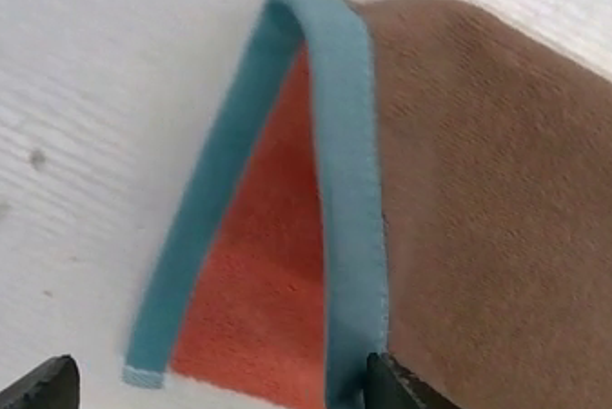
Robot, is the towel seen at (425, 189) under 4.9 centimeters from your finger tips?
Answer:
Nope
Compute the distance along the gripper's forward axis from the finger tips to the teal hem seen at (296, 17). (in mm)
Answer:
86 millimeters
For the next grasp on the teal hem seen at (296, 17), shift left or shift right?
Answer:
Right
